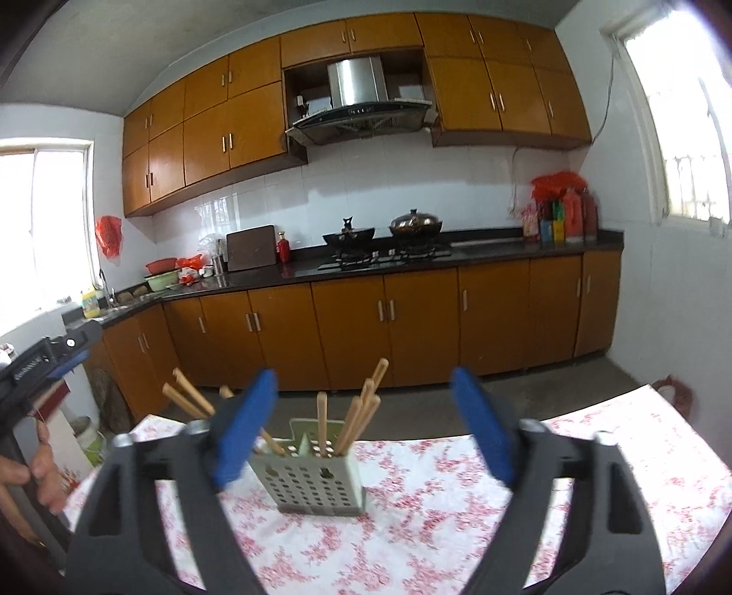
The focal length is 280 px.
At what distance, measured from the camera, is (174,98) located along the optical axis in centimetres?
134.3

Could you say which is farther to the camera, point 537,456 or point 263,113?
point 263,113

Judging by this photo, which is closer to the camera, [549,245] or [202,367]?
[549,245]

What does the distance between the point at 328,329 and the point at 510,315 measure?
38.96 inches

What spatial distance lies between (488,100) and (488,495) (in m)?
1.804

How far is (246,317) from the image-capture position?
1.514 meters

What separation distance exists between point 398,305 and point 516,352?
751mm

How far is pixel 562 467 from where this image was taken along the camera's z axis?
0.059 meters

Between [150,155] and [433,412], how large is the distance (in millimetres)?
2639

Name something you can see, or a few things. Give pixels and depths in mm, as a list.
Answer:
- tabletop [411,526]: 274 mm

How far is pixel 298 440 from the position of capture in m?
0.325

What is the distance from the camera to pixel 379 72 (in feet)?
4.262

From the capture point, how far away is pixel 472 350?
1.447 m

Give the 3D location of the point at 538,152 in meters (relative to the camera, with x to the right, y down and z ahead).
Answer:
(1.286, -1.085, 1.583)

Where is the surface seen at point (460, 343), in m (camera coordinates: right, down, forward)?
(0.511, 0.243, 1.443)

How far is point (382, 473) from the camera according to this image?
1.231 ft

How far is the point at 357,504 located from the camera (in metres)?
0.294

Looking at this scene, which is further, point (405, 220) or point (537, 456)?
point (405, 220)
